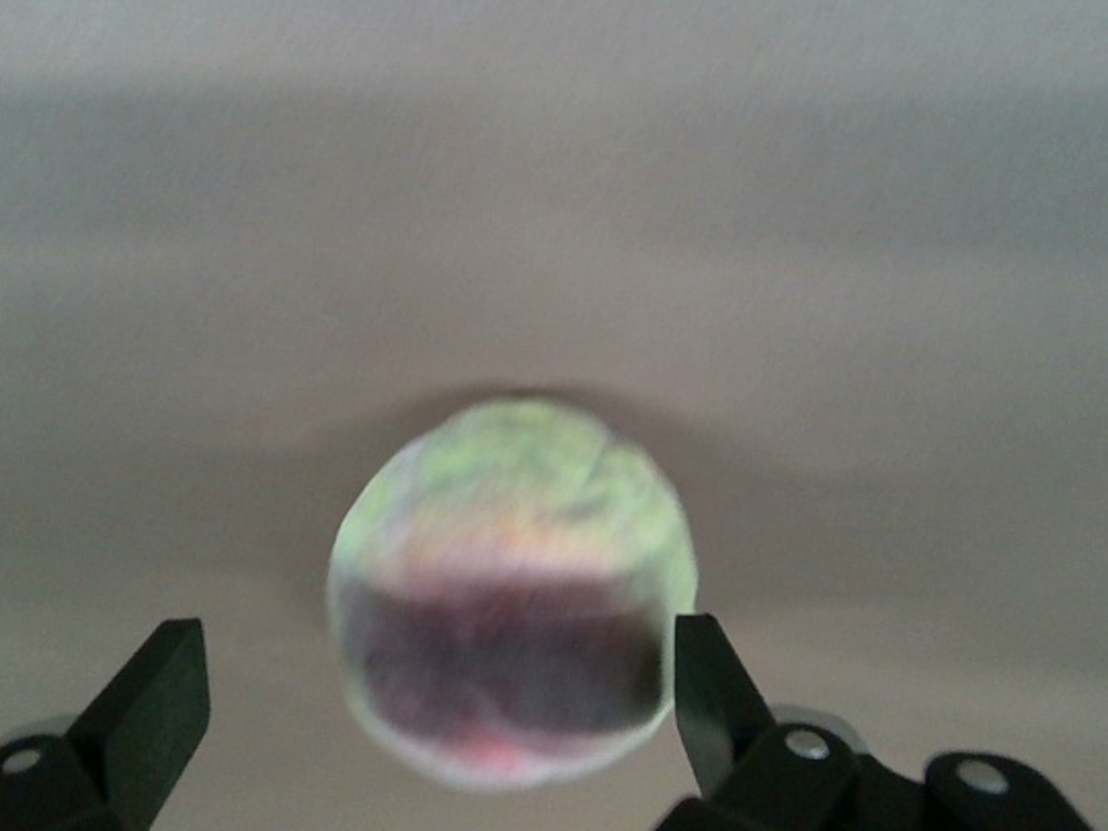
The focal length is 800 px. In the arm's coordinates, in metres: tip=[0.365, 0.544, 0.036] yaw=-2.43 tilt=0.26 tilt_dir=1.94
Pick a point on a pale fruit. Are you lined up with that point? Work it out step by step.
Pale fruit: pixel (511, 594)
Going straight down, the gripper lands at: (441, 630)
Error right in the image ≈ 0.015 m
Error up in the image ≈ 0.020 m
Image right, in the arm's axes = (cos(yaw), sin(yaw)) = (cos(-2.43), sin(-2.43)) = (-0.757, -0.653)
Image up, in the arm's axes = (-sin(yaw), cos(yaw)) = (0.653, -0.757)
Move = error right · image right + error up · image up = 0.015 · (-0.757, -0.653) + 0.020 · (0.653, -0.757) = (0.002, -0.025) m
Goal = tip + move = (0.365, 0.544) + (0.002, -0.025) = (0.367, 0.519) m
Distance to move = √(0.002² + (-0.025)²) = 0.025 m
Lined up (within 0.02 m)? 0.025 ≥ 0.02, so no
